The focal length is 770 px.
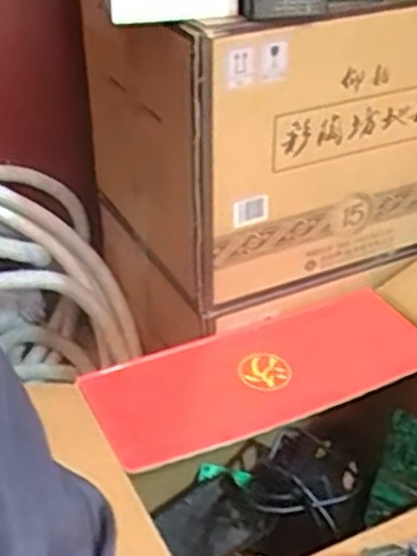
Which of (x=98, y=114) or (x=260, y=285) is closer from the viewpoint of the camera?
(x=260, y=285)

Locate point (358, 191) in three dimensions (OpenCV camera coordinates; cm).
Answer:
(16.4, -9.5, 84.6)

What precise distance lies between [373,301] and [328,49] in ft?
1.00

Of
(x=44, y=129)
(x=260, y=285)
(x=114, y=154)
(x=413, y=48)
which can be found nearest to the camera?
(x=413, y=48)

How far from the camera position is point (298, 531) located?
34.85 inches

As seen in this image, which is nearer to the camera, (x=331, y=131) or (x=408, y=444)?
(x=331, y=131)

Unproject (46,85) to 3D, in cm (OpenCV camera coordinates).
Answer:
(-22.5, -26.8, 105.5)

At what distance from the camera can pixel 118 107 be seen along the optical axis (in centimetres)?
89.6

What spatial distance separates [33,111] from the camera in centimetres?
108.9

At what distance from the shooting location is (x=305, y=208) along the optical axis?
830 millimetres

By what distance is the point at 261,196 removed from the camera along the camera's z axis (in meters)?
0.79

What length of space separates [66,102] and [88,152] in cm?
8.2

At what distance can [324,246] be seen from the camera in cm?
87.5

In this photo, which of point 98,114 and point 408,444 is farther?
point 98,114

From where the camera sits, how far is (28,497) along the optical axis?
0.28m

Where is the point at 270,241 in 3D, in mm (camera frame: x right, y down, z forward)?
(67, -40, 834)

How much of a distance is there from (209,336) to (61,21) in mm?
461

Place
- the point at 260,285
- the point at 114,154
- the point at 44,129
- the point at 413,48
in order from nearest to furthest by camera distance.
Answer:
the point at 413,48 < the point at 260,285 < the point at 114,154 < the point at 44,129

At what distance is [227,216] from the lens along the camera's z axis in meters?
0.79

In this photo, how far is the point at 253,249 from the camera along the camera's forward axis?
82.6 cm

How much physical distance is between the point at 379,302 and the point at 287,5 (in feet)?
1.23

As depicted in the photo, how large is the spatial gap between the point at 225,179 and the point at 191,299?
0.540 feet

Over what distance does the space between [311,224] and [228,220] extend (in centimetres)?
11.2
